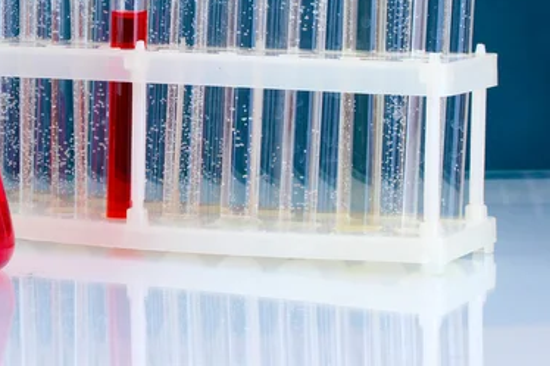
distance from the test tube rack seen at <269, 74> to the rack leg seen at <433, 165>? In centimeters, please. Best guess: 7 cm.
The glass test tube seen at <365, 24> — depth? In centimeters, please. Roughly 86 cm.
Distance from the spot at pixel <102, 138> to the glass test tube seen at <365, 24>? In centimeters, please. Roughly 12 cm.
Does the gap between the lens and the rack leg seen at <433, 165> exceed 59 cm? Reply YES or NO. YES
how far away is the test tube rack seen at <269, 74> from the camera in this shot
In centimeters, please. Roughly 85 cm from the viewpoint.
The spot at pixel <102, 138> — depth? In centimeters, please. Somewhere near 87 cm.
